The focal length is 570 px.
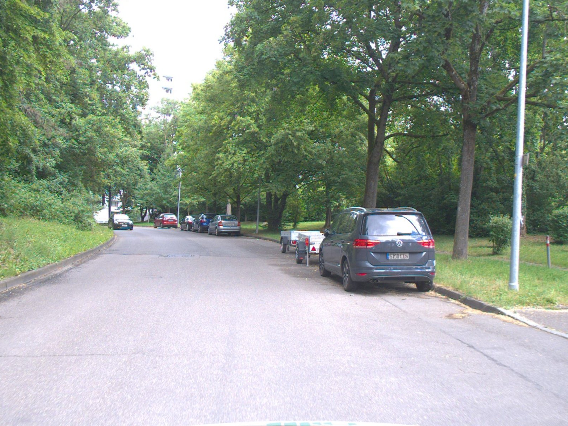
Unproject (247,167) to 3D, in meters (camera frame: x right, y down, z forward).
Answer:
(-2.27, -2.71, 35.68)

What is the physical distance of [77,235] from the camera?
23.5 m

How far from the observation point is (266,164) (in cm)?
3578

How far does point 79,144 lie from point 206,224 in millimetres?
16375

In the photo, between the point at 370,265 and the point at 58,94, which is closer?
the point at 370,265

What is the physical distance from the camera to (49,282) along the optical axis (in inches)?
504

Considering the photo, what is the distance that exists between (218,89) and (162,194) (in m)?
33.5

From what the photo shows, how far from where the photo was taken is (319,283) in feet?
41.1

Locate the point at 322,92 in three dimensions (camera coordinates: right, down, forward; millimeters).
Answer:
(1741, -5163, 25840)

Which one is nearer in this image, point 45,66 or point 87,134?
point 45,66

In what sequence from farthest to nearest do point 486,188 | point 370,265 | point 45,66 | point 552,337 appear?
point 486,188
point 45,66
point 370,265
point 552,337

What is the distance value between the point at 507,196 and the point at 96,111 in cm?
2432

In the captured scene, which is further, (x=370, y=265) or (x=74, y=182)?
(x=74, y=182)

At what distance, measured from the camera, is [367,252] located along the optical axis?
10.9m

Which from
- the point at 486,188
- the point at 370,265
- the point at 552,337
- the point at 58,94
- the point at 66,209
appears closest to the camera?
the point at 552,337

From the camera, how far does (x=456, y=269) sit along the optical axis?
43.6ft

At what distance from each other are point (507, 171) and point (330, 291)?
26.8m

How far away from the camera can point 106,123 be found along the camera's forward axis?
103 feet

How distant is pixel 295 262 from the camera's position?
18.1 meters

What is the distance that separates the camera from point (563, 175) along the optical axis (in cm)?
3099

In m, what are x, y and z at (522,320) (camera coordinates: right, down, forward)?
(3.43, 1.47, 8.27)

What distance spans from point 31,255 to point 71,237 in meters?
7.25

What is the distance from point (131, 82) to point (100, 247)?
56.7 ft
